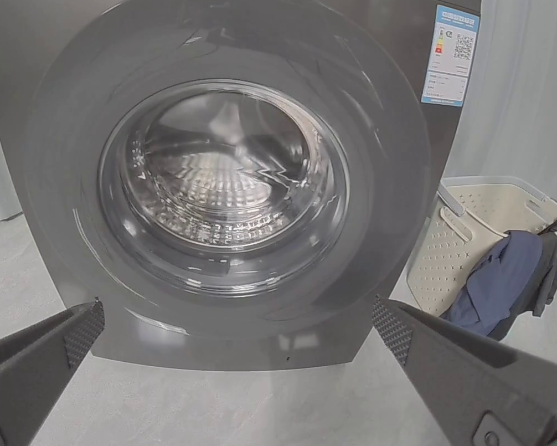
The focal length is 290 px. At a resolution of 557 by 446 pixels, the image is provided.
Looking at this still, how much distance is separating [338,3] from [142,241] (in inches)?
15.06

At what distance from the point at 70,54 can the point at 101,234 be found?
0.22m

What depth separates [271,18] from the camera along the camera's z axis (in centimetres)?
19.6

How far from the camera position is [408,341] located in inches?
3.63

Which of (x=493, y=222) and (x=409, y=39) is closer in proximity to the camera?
(x=409, y=39)

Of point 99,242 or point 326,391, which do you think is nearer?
point 99,242

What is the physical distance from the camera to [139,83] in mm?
226

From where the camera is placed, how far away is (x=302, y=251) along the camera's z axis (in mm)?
412

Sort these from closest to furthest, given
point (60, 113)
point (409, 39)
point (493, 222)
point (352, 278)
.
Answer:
point (60, 113) < point (409, 39) < point (352, 278) < point (493, 222)

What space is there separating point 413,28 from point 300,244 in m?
0.30

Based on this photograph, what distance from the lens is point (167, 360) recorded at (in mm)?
573

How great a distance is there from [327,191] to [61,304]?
769 mm

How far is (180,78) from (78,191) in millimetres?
183

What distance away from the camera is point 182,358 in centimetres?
57.0

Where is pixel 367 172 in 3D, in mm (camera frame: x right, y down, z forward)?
(99, -53, 313)

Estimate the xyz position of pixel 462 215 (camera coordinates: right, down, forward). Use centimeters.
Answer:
(42.7, -0.2, 63.0)

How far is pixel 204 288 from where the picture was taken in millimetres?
419

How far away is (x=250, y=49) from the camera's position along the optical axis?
21.5 centimetres

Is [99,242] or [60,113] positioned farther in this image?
[99,242]

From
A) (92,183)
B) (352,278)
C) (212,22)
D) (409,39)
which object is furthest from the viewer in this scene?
(352,278)

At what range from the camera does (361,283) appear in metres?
0.41

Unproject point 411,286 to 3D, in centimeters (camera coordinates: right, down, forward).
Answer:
(40.7, 20.2, 87.3)

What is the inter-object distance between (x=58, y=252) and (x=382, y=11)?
1.597 feet
